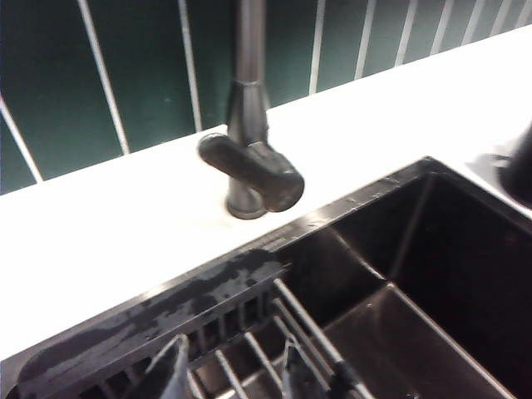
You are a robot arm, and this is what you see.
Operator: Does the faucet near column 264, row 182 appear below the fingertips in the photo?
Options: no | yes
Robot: no
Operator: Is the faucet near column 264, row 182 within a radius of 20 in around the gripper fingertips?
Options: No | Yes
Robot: Yes
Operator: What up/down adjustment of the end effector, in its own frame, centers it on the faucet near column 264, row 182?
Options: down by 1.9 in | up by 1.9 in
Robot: down by 1.9 in
